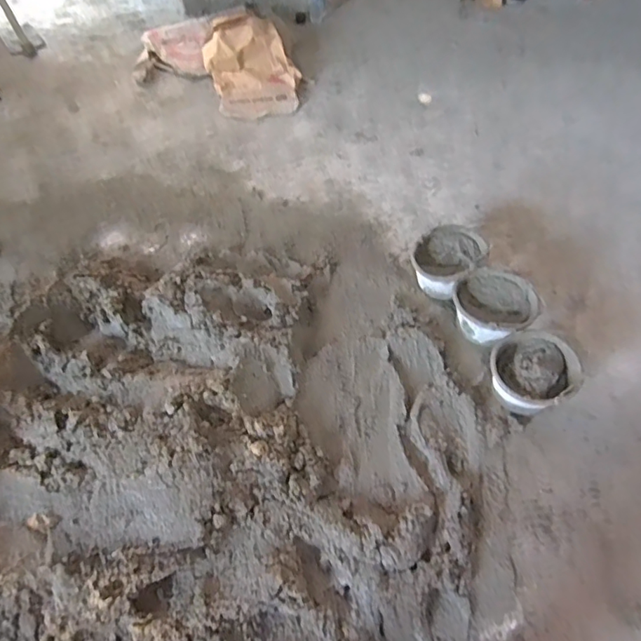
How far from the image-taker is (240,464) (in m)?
1.368

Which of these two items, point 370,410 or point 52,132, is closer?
point 370,410

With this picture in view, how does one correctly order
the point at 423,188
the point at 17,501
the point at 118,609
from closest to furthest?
the point at 118,609 < the point at 17,501 < the point at 423,188

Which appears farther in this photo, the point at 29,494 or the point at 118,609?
the point at 29,494

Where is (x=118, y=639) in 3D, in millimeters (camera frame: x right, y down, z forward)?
(-469, 742, 1194)

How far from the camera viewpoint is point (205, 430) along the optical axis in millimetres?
1392

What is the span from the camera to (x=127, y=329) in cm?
165.4

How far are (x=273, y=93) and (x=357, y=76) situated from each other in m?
0.429

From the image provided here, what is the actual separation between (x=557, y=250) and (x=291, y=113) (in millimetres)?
1300

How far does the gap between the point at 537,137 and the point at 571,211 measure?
0.455 meters

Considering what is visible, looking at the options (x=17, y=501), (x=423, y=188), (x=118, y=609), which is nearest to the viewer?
(x=118, y=609)

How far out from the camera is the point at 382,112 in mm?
2312

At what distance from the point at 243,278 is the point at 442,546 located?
102.5 centimetres

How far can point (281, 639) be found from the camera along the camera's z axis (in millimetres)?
1207

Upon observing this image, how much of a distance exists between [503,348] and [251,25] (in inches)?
78.36

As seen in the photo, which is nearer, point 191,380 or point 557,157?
point 191,380

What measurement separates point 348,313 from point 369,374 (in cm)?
23.9

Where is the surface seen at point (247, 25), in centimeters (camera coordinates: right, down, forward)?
(-35.4, -142.4, 247.9)

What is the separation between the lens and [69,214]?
6.474 feet

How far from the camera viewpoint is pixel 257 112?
2325mm

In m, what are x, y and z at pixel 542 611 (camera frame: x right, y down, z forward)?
(0.546, 0.717, 1.263)

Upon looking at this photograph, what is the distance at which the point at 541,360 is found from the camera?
1474 millimetres

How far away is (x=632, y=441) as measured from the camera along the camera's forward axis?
1.501 m
